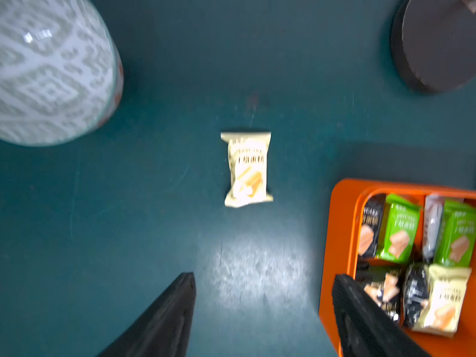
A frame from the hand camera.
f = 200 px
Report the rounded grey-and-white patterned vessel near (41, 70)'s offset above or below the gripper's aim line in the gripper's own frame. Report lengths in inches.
Move 3.4 inches up.

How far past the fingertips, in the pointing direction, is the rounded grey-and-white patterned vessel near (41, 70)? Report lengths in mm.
Approx. 91 millimeters.

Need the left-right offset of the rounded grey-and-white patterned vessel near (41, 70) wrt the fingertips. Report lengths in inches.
From here, 6.1 inches left.

